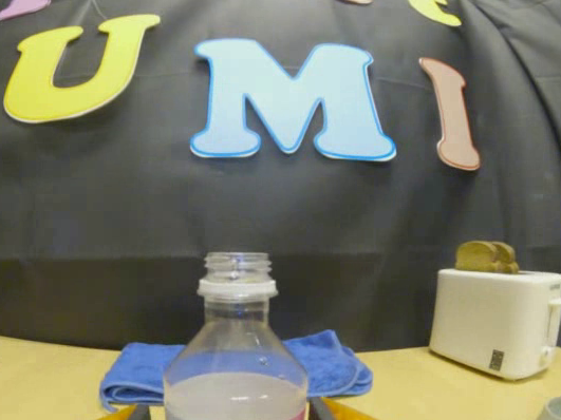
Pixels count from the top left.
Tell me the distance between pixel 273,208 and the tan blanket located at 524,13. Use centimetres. Not in the image
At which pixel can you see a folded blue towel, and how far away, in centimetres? 328,364, 42 cm
